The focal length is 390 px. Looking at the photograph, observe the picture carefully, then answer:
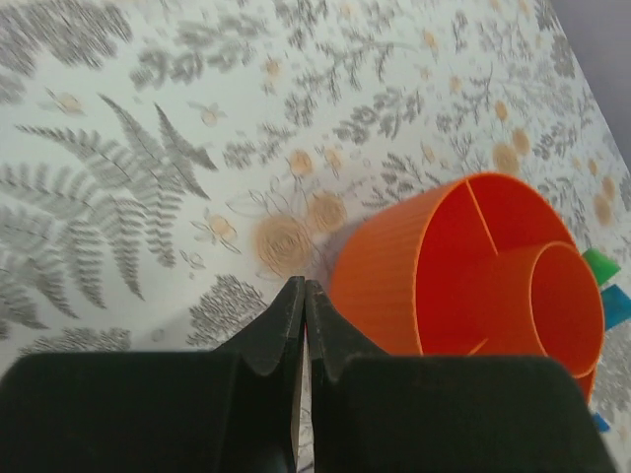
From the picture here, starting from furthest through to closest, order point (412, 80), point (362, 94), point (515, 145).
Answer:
point (515, 145) → point (412, 80) → point (362, 94)

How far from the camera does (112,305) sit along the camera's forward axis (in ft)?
0.64

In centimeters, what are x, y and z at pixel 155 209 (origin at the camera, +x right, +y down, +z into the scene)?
(-8.4, -1.7, 21.3)

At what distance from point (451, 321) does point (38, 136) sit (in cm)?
22.9

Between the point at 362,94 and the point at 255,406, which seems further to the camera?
the point at 362,94

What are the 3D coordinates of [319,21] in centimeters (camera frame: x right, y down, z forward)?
(0.9, -16.8, 29.4)

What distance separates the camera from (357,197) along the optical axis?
0.926 feet

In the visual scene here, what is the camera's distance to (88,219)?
0.20 metres

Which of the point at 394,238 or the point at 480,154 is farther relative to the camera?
the point at 480,154

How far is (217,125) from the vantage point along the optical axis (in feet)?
0.78

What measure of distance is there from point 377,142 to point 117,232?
0.645 feet

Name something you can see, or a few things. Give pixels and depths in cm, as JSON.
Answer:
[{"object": "orange cup", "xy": [394, 267], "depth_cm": 17.9}]

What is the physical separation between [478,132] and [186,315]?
1.026ft

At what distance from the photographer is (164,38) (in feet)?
0.76

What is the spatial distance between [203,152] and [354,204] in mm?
111

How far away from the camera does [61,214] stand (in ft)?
0.62

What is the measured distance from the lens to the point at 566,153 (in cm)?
44.3

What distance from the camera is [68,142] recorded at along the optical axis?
0.20 m
